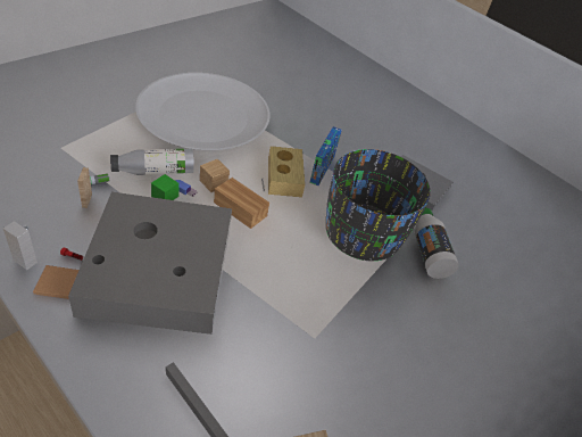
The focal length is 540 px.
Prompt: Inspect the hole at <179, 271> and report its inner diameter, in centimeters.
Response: 1.8 centimeters

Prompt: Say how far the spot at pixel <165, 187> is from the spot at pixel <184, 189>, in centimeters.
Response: 4.1 centimeters

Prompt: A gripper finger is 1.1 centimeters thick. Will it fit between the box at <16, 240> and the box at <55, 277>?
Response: yes

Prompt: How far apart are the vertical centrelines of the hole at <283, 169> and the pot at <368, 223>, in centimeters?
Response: 18.3 centimeters

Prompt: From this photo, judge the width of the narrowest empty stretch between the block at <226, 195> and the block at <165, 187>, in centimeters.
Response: 6.2 centimeters

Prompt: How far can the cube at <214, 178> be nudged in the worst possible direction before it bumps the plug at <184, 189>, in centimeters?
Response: 2.4 centimeters

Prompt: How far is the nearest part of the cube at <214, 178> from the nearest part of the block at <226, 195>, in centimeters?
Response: 1.4 centimeters

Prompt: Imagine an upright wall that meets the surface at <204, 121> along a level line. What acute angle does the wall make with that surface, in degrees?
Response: 90 deg

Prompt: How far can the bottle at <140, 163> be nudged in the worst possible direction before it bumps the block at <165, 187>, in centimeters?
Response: 2.2 centimeters

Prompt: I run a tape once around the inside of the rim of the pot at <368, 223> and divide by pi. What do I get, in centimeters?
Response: 15.8 centimeters

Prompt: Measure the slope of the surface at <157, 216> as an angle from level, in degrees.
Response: 0 deg

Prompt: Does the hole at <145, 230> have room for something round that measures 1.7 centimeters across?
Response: yes

